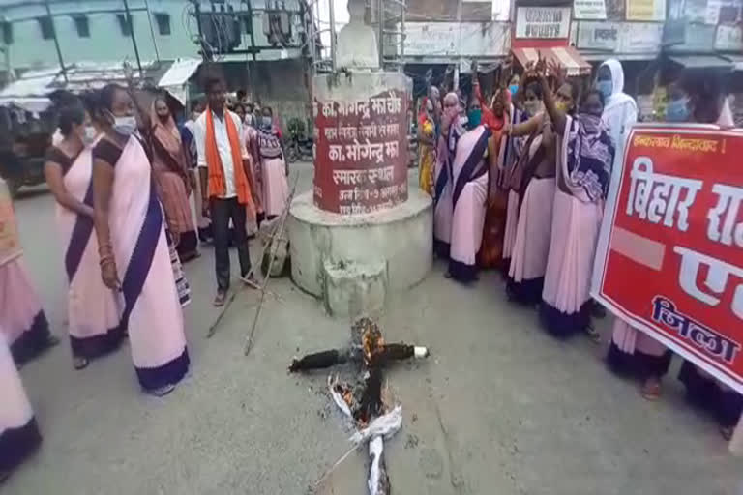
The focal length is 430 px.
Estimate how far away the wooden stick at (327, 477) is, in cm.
221.7
